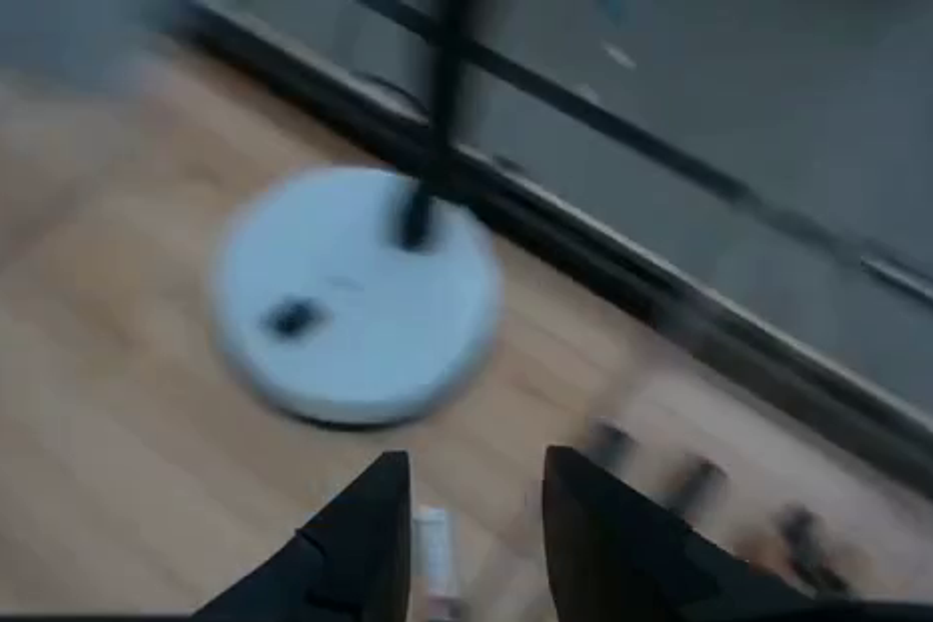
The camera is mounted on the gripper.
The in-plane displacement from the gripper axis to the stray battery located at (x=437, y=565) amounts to 0.4 centimetres to the right and 11.4 centimetres down.
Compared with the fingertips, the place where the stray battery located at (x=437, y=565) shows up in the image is lower.
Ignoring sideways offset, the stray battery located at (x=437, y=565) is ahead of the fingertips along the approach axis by 12.2 centimetres.
